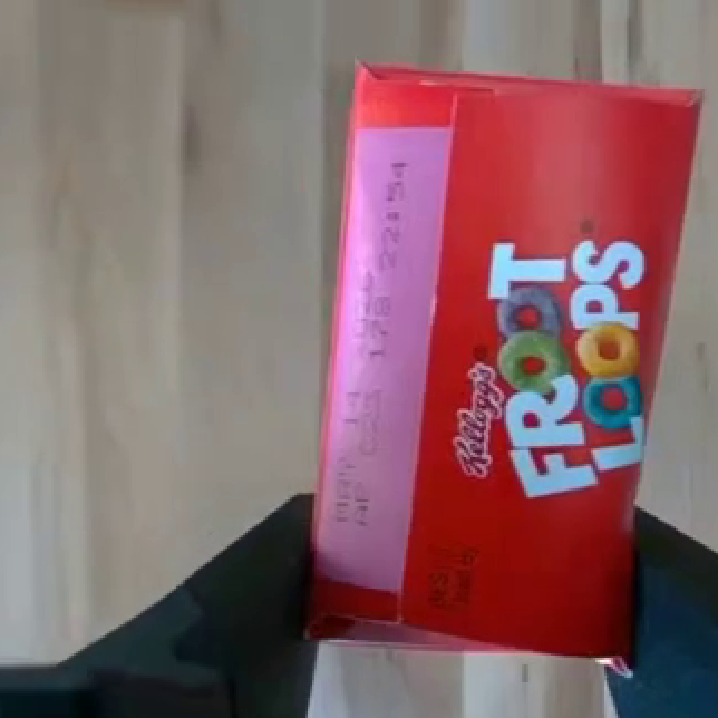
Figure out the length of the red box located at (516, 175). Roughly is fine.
6 centimetres.
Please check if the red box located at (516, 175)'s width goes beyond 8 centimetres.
No.
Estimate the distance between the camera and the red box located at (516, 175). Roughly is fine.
8 centimetres.
